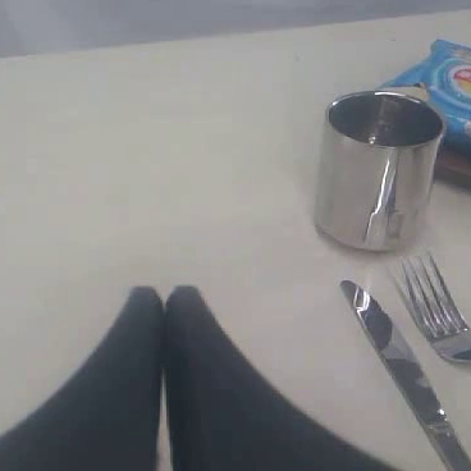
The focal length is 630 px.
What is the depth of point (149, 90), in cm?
58.2
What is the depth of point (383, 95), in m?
0.390
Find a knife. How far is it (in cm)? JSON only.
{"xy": [384, 335], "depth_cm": 33.3}
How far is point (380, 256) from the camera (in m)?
0.384
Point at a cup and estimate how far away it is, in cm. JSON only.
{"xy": [379, 172], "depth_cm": 34.9}
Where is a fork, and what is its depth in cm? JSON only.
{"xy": [430, 303], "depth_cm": 35.0}
